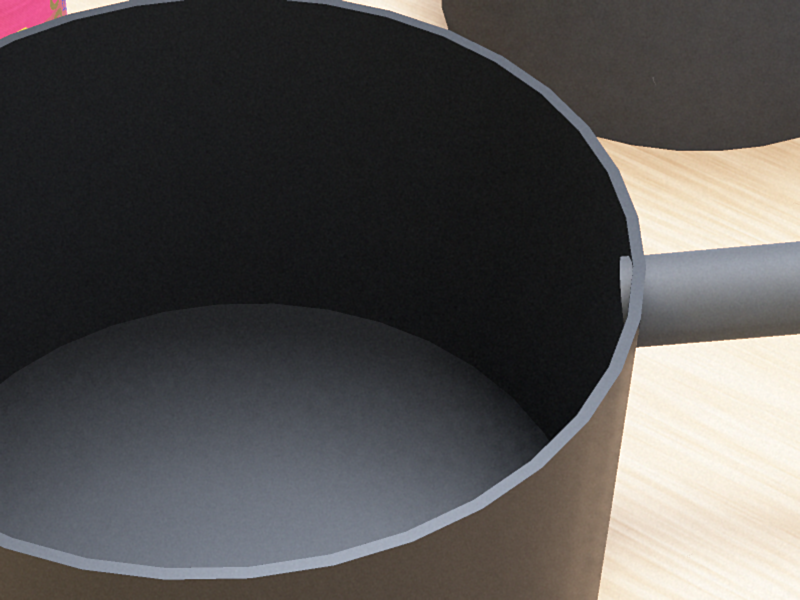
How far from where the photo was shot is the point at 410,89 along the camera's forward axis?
62.0 centimetres

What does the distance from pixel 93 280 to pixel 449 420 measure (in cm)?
11.1

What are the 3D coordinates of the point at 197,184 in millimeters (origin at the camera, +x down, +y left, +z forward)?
(-33, 58, 656)

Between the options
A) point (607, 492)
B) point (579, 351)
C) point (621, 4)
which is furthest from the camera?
point (621, 4)

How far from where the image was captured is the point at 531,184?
1.992ft

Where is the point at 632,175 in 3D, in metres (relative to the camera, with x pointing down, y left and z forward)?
(-0.040, -0.074, 0.738)

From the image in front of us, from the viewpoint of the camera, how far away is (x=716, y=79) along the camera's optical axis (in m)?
0.725

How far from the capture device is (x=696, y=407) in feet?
2.185

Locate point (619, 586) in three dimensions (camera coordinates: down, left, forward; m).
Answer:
(0.077, -0.059, 0.619)

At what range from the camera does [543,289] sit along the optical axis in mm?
622

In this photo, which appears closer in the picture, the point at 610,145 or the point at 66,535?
the point at 66,535

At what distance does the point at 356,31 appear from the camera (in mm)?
615

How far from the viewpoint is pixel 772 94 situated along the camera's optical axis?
2.404 ft

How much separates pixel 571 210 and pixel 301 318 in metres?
0.121

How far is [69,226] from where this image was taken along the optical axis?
2.129ft

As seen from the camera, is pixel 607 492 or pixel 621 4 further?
pixel 621 4

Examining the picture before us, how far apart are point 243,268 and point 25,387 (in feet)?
0.237

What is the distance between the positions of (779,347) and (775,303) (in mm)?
153

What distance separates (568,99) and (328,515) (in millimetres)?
185

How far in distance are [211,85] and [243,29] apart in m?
0.021

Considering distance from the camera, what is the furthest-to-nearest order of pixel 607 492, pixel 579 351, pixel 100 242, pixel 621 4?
pixel 621 4 → pixel 100 242 → pixel 579 351 → pixel 607 492

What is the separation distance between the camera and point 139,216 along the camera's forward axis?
0.658 meters

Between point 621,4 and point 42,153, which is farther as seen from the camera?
point 621,4
